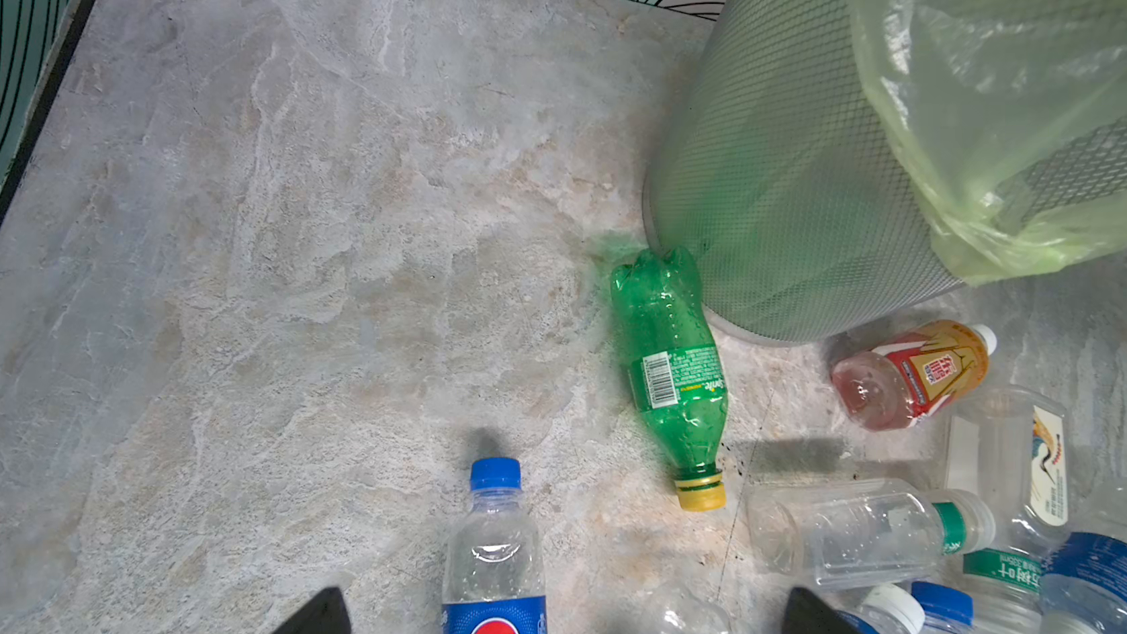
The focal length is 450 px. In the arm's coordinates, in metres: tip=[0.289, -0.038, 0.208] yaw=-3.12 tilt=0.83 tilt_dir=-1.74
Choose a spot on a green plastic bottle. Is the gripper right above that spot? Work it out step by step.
Green plastic bottle: at (673, 364)
Where the gripper would land: (500, 557)
Error right in the image ≈ 0.103 m
Error up in the image ≈ 0.102 m
Image right, in the arm's axes = (cos(yaw), sin(yaw)) = (cos(-3.12), sin(-3.12)) = (-1.000, -0.022)
Image up, in the arm's axes = (-sin(yaw), cos(yaw)) = (0.022, -1.000)
Move = error right · image right + error up · image up = 0.103 · (-1.000, -0.022) + 0.102 · (0.022, -1.000) = (-0.101, -0.104) m
Target = tip + move = (0.289, -0.038) + (-0.101, -0.104) = (0.188, -0.142) m
Distance to move = √((-0.101)² + (-0.104)²) = 0.145 m
Lined up (within 0.02 m)? 0.145 ≥ 0.02, so no
